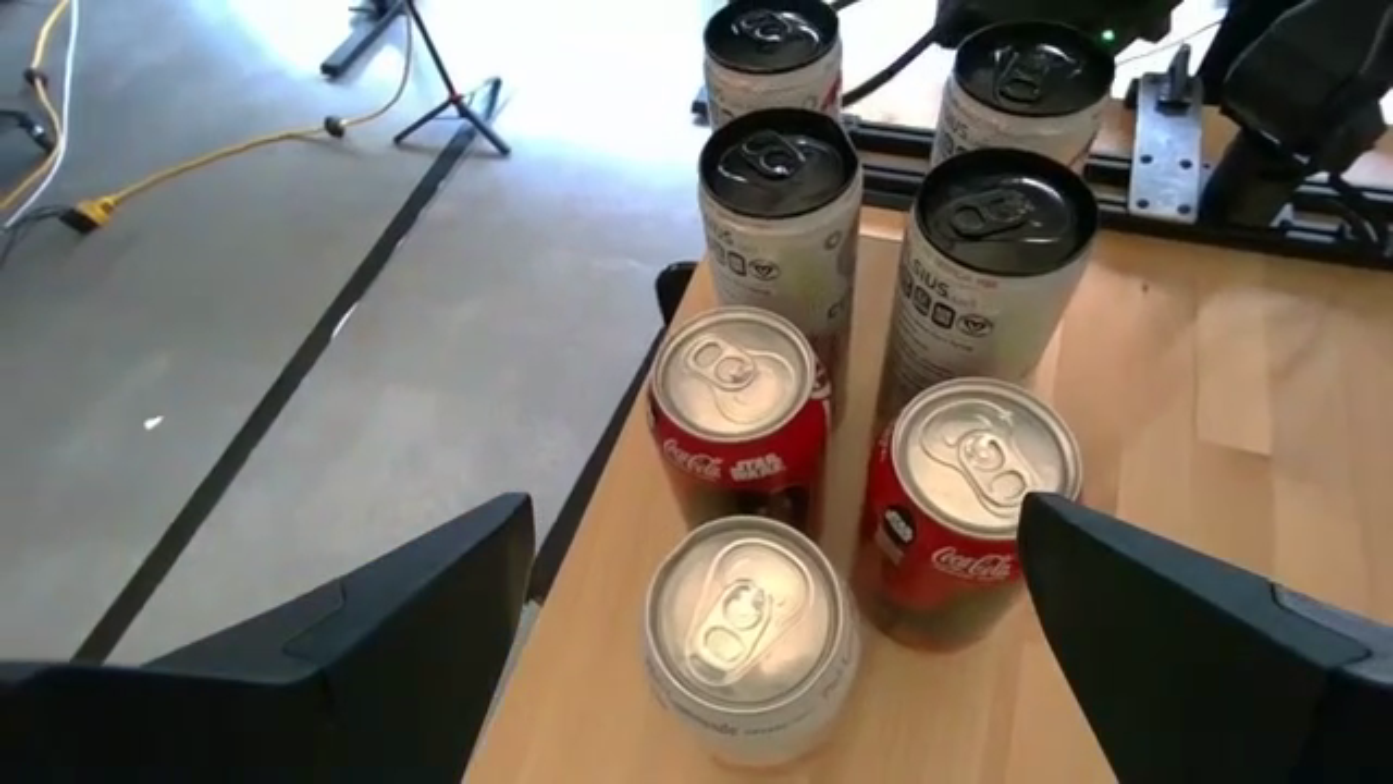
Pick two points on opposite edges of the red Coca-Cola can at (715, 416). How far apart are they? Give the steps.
Actual size ≈ 5.9 cm
Opposite edges: (649, 411), (827, 427)
Size in pixels = sqrt((827 - 649)^2 + (427 - 411)^2) = 179 px
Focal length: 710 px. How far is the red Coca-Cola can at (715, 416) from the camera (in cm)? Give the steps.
Distance from the camera = focal length * actual size / size in pixels = 710 * 5.9 / 179 = 23.4 cm
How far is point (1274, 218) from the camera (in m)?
0.546
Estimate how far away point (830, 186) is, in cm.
22.9
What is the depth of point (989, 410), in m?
0.213
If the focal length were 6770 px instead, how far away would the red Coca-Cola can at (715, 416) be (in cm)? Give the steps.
Distance from the camera = focal length * actual size / size in pixels = 6770 * 5.9 / 179 = 223.1 cm
